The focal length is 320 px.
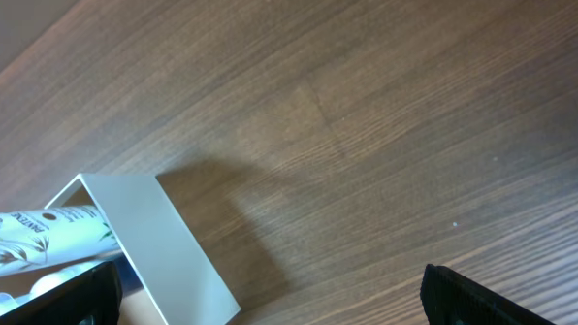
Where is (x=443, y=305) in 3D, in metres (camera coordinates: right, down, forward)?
(0.042, 0.038, 0.085)

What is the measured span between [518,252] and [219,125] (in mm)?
312

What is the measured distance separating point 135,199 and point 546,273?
386 mm

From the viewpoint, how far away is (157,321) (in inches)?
14.13

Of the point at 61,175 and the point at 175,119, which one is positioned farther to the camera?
the point at 61,175

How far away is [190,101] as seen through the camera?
1.211ft

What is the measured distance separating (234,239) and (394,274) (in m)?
0.17

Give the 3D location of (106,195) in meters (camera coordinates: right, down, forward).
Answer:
(-0.177, 0.032, 0.297)

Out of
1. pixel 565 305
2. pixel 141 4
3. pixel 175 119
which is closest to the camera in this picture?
pixel 565 305

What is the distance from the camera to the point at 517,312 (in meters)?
0.07

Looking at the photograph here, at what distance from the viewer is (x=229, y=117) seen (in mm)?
355

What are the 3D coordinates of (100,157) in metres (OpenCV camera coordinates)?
(-0.245, -0.006, 0.399)

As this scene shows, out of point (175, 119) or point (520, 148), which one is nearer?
point (520, 148)

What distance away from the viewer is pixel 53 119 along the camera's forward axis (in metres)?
0.42

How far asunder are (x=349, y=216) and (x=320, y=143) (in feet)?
0.26

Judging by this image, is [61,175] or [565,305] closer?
[565,305]

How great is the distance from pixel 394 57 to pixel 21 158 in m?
0.51

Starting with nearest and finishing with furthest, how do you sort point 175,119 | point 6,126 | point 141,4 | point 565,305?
point 565,305, point 175,119, point 141,4, point 6,126

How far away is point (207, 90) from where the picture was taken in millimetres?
365

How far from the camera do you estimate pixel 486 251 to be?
28.0cm

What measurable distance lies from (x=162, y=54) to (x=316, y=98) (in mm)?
205

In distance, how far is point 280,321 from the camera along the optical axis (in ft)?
1.06

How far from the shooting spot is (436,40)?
0.996 ft
